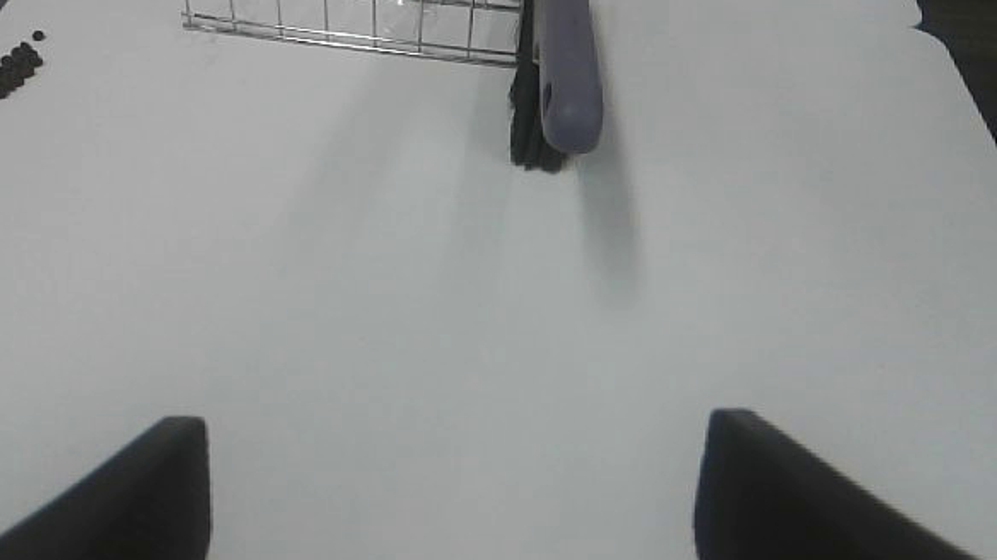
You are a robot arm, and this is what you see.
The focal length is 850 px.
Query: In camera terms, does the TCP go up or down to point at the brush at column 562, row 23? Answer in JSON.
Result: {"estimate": "up"}
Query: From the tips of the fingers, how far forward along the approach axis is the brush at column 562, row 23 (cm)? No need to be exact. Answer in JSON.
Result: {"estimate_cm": 36}
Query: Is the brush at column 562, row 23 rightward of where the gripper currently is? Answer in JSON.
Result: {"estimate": true}
